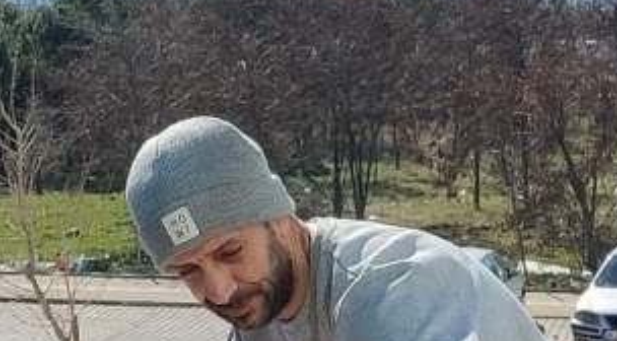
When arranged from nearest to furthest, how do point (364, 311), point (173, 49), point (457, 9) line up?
point (364, 311), point (173, 49), point (457, 9)

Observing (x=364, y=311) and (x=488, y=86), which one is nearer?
(x=364, y=311)

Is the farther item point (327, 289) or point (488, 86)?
point (488, 86)

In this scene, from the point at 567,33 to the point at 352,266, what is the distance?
29339 millimetres

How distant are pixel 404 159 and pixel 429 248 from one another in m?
31.6

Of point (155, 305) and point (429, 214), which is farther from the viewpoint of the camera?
point (429, 214)

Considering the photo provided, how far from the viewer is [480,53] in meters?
31.3

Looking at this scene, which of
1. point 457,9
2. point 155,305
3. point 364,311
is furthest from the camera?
point 457,9

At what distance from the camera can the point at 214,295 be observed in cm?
245

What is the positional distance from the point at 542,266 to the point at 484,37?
9521 mm

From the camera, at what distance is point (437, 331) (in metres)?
2.33

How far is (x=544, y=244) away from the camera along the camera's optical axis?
24753 millimetres

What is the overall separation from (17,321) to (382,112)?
32.4 feet

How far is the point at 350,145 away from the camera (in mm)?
28084

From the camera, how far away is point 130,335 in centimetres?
1993

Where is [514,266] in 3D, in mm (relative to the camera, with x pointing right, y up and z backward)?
(3114, -1469, -22895)

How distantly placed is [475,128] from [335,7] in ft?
12.0

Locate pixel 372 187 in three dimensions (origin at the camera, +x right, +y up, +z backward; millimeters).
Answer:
(1300, -357, -30669)

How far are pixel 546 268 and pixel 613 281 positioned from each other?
15.8 ft

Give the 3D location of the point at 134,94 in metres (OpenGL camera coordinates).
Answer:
(-3.06, 1.35, -26.16)

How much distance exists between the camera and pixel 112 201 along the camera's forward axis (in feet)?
93.4

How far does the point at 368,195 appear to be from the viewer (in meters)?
29.3

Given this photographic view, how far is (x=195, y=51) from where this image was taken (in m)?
26.8
